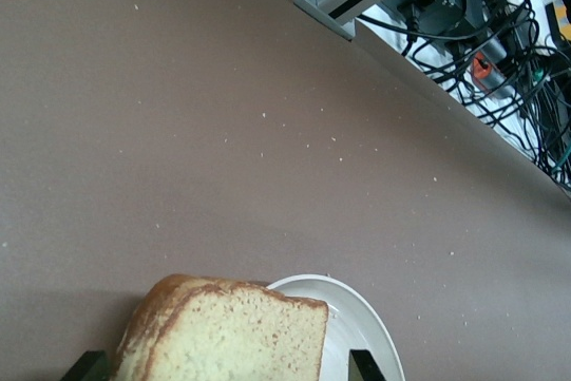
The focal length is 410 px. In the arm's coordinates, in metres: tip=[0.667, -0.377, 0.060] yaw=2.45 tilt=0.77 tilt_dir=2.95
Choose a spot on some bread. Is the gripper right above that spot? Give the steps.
Bread: at (230, 369)
Going straight down, the gripper lands at: (216, 357)
Gap right in the image ≈ 0.007 m
Gap up in the image ≈ -0.006 m
Image right, in the arm's axes = (cos(yaw), sin(yaw)) = (cos(2.45), sin(2.45)) = (-0.770, 0.638)
Image up, in the arm's axes = (-sin(yaw), cos(yaw)) = (-0.638, -0.770)
Move = gap right × image right + gap up × image up = 0.007 × (-0.770, 0.638) + (-0.006) × (-0.638, -0.770) = (-0.002, 0.009) m
Target = tip + move = (0.667, -0.377) + (-0.002, 0.009) = (0.665, -0.368) m
Length of the move = √((-0.002)² + 0.009²) = 0.009 m
Lined up (within 0.02 m)? 0.009 < 0.02, so yes
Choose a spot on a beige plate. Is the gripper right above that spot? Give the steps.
Beige plate: at (369, 331)
Going straight down, the gripper lands at: (216, 357)
Gap right in the image ≈ 0.175 m
Gap up in the image ≈ 0.001 m
Image right, in the arm's axes = (cos(yaw), sin(yaw)) = (cos(2.45), sin(2.45)) = (-0.770, 0.638)
Image up, in the arm's axes = (-sin(yaw), cos(yaw)) = (-0.638, -0.770)
Move = gap right × image right + gap up × image up = 0.175 × (-0.770, 0.638) + 0.001 × (-0.638, -0.770) = (-0.135, 0.111) m
Target = tip + move = (0.667, -0.377) + (-0.135, 0.111) = (0.532, -0.266) m
Length of the move = √((-0.135)² + 0.111²) = 0.175 m
Lined up (within 0.02 m)? 0.175 ≥ 0.02, so no
